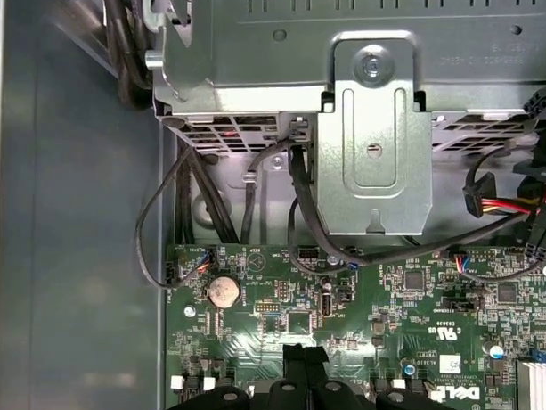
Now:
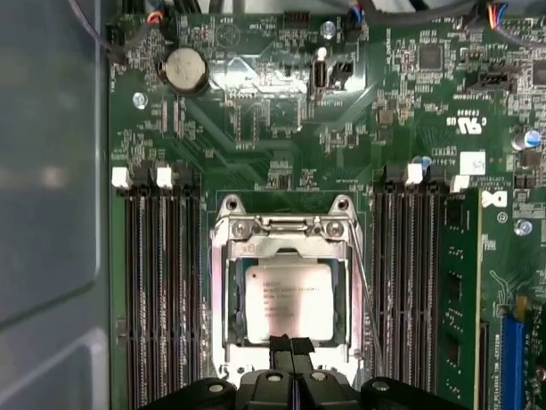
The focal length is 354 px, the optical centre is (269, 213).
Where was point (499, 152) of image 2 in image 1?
[472, 355]
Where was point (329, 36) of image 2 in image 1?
[334, 263]
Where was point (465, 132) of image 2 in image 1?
[443, 338]
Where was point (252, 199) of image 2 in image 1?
hidden
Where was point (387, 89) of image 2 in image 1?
[380, 304]
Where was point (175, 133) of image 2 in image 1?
[216, 336]
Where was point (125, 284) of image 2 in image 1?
out of view
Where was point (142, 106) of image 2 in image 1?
[190, 315]
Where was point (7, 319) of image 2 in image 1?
out of view
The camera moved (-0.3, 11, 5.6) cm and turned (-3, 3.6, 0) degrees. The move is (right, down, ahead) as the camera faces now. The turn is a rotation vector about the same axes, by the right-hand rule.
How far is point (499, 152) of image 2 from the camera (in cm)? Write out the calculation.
Same point in image 1: (472, 355)
Lens distortion: small
Without the rotation = (472, 355) rotated by (3, -3.6, 0) degrees = (440, 330)
Parallax in y = 330 − 152 = 178 px
Pixels from centre = 330 − 213 = 117 px
Depth = (focal length × move down − pixels from centre × move ahead) / parallax = (354 × 11 − 117 × 5.6) / 178 = (3894 − 655.2) / 178 = 3238.8 / 178 = 18.2 cm
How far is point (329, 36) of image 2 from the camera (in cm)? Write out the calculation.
Same point in image 1: (334, 263)
Lens distortion: small
Without the rotation = (334, 263) rotated by (3, -3.6, 0) degrees = (311, 244)
Parallax in y = 244 − 36 = 208 px
Pixels from centre = 244 − 213 = 31 px
Depth = (focal length × move down − pixels from centre × move ahead) / parallax = (354 × 11 − 31 × 5.6) / 208 = (3894 − 173.6) / 208 = 3720.4 / 208 = 17.9 cm
